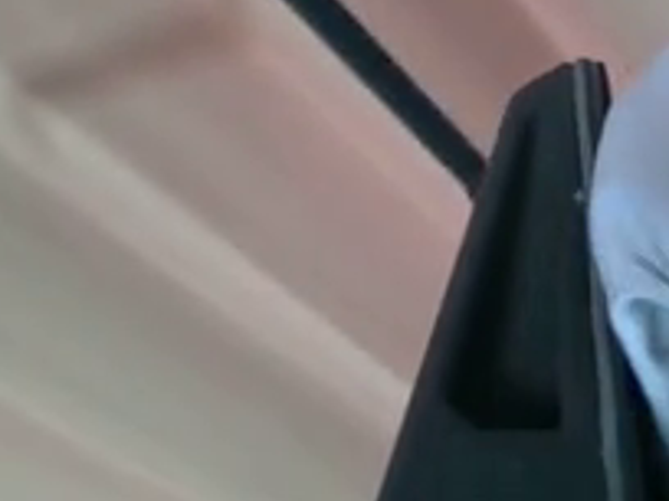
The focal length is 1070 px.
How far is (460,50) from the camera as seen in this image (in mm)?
789

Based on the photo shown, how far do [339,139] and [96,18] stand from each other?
0.199 meters

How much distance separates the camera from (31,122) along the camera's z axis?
0.791 m

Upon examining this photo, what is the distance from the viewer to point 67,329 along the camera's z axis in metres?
0.952

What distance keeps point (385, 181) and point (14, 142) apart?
271 millimetres

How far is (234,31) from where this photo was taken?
76.9 centimetres

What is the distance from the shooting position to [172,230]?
865 mm

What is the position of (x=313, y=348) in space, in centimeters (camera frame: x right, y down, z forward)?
(-1.6, 8.6, 98.1)

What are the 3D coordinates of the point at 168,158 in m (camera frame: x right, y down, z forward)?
(-0.116, -0.067, 0.802)

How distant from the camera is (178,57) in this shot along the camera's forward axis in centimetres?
76.7

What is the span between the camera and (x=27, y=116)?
2.571ft

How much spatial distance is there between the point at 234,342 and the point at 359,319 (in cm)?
12.7

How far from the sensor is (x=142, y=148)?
2.600 ft

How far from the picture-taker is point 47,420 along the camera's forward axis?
1023 millimetres

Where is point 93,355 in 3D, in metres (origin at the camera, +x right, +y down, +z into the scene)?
(-0.199, 0.087, 0.974)
